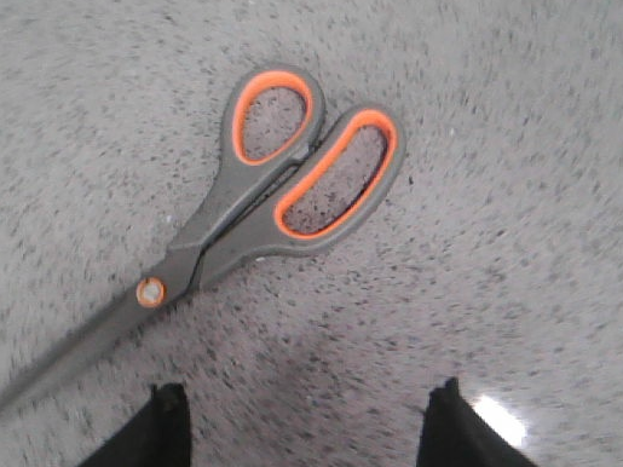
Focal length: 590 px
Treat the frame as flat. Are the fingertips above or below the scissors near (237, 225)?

The fingertips appear below the scissors near (237, 225) in the frame.

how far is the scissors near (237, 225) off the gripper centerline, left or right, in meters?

For the scissors near (237, 225): 0.03 m to the left.

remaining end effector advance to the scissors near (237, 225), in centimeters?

Approx. 13 cm.

